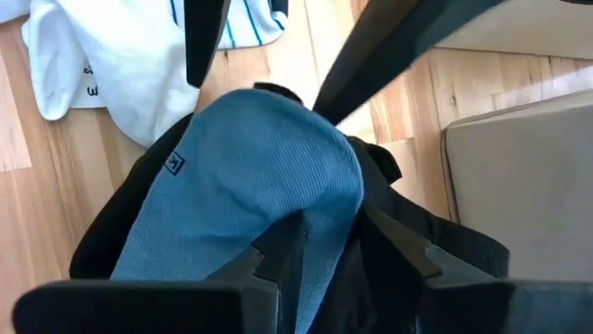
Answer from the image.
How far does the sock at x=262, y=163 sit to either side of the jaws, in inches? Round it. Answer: 1 inch left
